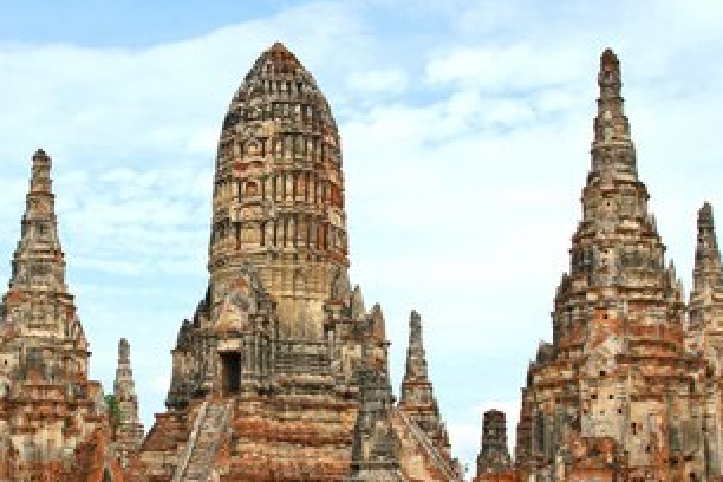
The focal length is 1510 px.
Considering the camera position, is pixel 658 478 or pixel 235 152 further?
pixel 235 152

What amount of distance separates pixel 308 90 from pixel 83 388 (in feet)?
52.1

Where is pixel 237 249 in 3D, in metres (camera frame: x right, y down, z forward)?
(-4.28, 0.28, 51.98)

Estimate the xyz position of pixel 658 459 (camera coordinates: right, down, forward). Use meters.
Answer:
(6.64, 4.92, 34.44)

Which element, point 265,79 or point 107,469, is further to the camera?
point 265,79

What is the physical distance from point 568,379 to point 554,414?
1151 millimetres

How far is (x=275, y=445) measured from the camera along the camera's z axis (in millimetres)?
47099

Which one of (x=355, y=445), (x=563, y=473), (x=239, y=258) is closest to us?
(x=563, y=473)

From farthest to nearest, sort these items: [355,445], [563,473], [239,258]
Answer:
[239,258]
[355,445]
[563,473]

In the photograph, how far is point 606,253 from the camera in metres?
36.5

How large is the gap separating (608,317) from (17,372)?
16596 mm

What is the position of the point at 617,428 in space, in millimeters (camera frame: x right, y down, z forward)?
(5820, 4290, 34861)

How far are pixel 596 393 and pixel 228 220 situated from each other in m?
20.5

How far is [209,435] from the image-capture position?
154 ft

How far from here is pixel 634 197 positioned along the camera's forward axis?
3791 centimetres

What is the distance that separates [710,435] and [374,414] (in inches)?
374

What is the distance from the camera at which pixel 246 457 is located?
4583cm

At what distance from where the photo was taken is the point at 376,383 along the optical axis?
43.2m

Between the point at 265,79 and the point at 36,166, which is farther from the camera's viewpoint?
the point at 265,79

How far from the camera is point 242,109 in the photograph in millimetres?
53343

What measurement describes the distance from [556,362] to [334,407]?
1161 centimetres

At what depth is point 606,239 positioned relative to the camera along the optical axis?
36.7 m

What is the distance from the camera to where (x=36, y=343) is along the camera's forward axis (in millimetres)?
42127
